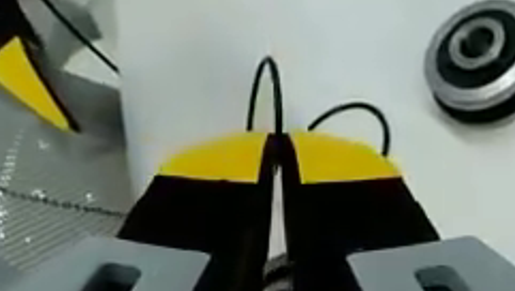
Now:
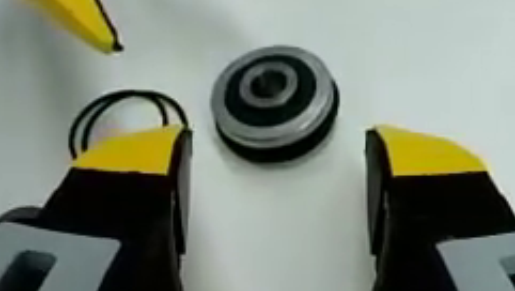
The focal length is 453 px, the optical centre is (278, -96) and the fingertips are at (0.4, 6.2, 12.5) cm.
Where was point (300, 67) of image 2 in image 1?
[505, 18]
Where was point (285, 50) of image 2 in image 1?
[485, 4]
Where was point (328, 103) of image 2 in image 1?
out of view
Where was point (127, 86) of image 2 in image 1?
[332, 104]
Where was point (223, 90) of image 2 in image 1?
[434, 62]
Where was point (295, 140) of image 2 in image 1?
out of view
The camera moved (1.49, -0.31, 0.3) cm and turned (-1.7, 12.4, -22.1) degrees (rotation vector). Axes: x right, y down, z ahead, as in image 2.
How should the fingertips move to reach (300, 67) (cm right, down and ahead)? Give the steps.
Match in image 1: (505, 18)
Lens distortion: too large to triangulate
Depth by eye ~ 14.5 cm
Right of the camera ~ 0.7 cm
Down from the camera ~ 5.4 cm
From the fingertips = (right, down, depth) - fingertips = (0.7, 5.4, 14.5) - (0.4, 6.2, 12.5) = (0.3, -0.8, 2.0) cm
Between the fingers? no
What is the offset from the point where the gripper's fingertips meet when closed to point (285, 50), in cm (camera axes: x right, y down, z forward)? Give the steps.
Match in image 1: (485, 4)
Lens distortion: too large to triangulate
Depth by eye ~ 15.4 cm
Right of the camera = (x - centre x) * depth / focal length = (285 - 278) * 15.4 / 453 = 0.2 cm
Down from the camera = (y - centre y) * depth / focal length = (50 - (-96)) * 15.4 / 453 = 5.0 cm
From the fingertips = (right, down, depth) - fingertips = (0.2, 5.0, 15.4) - (0.4, 6.2, 12.5) = (-0.2, -1.2, 2.9) cm
Between the fingers? no
